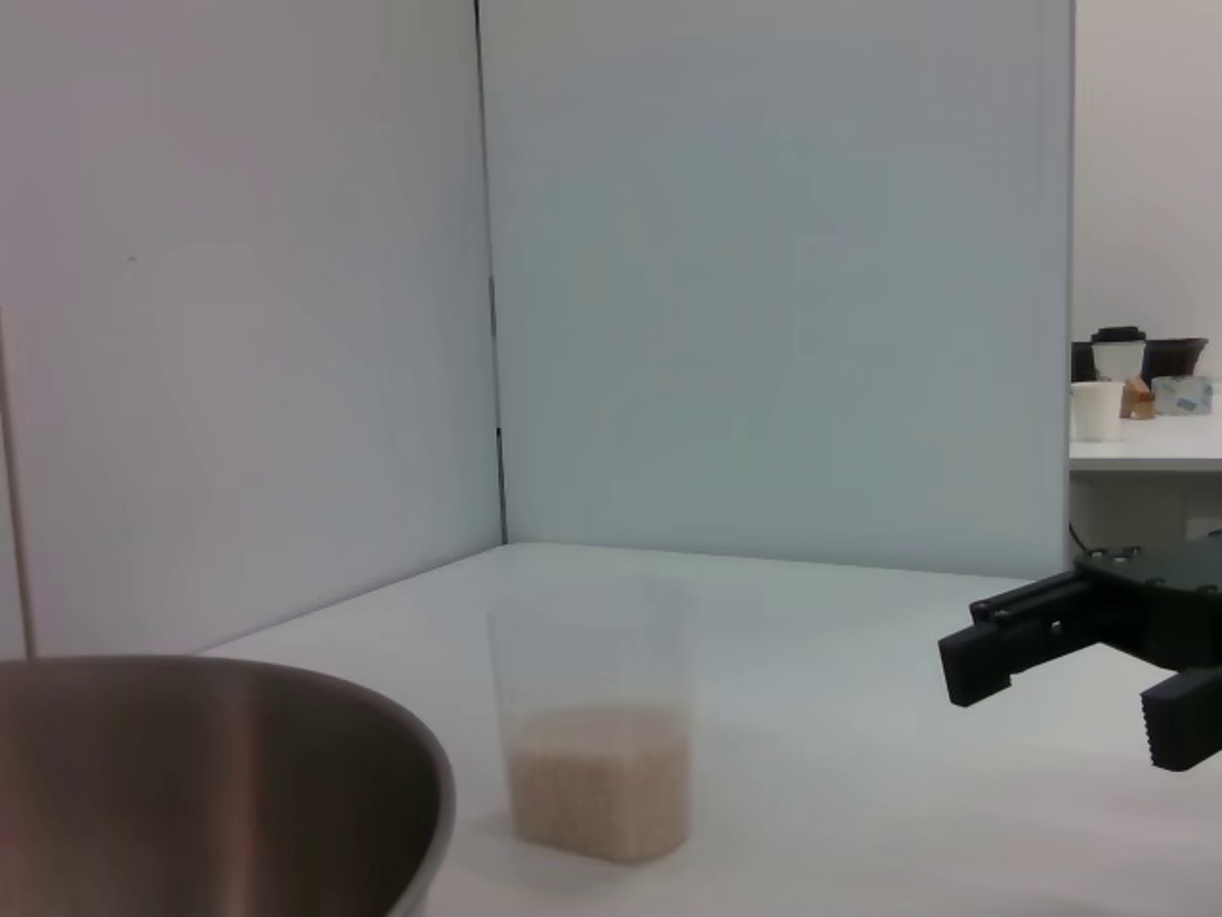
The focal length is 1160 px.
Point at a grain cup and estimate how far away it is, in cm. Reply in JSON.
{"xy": [589, 717], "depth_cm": 35.2}
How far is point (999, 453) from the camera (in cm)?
72.5
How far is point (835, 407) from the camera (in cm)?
76.8
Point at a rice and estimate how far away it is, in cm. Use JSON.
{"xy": [596, 774], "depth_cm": 35.9}
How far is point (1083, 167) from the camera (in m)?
2.558
